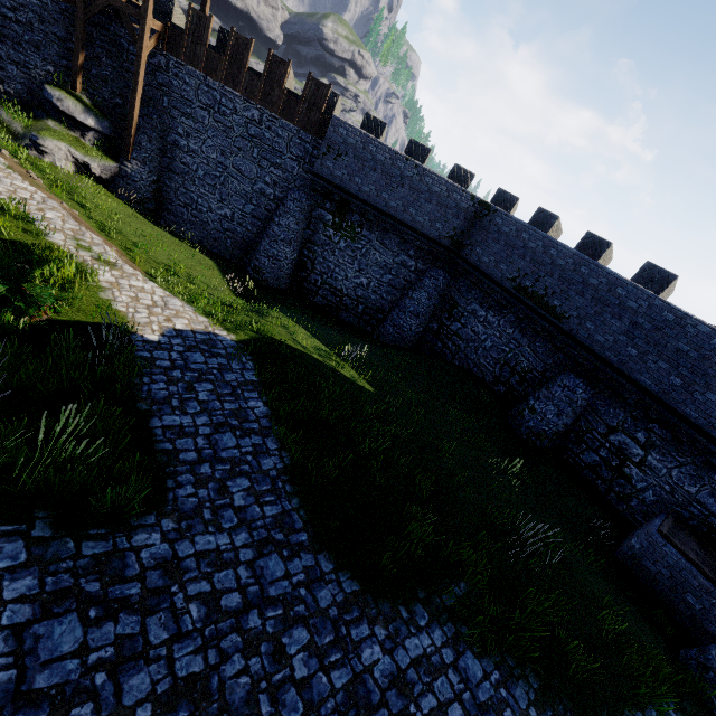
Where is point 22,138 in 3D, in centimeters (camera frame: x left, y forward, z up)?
(1540, 1645, 1010)

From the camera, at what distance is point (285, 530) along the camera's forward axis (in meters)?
6.67

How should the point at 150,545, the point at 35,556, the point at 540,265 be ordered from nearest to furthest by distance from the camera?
1. the point at 35,556
2. the point at 150,545
3. the point at 540,265

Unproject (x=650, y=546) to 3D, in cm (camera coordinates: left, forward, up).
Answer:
(-862, 1055, -555)

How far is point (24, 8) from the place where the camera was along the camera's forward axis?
16.2m

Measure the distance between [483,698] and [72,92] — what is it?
2682cm

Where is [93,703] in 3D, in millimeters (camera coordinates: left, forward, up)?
(2784, 3768, -3632)

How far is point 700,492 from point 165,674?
49.7 ft

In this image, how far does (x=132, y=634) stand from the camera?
4.38 metres

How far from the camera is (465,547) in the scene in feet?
27.3

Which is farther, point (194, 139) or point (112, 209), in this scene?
point (194, 139)

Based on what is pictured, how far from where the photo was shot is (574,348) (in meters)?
13.9

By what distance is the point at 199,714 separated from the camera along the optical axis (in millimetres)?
4168

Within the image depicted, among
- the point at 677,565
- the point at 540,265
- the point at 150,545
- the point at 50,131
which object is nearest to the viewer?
the point at 150,545

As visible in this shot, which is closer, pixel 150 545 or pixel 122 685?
pixel 122 685

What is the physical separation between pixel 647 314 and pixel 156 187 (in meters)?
23.4

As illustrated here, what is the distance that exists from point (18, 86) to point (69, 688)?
24937 mm

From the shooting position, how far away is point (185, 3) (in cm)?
7344

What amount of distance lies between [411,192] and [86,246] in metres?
13.3

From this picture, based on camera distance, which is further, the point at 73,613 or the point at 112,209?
the point at 112,209

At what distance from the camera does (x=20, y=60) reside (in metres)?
16.8

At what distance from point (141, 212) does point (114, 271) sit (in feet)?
36.7

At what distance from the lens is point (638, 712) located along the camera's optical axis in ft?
23.0
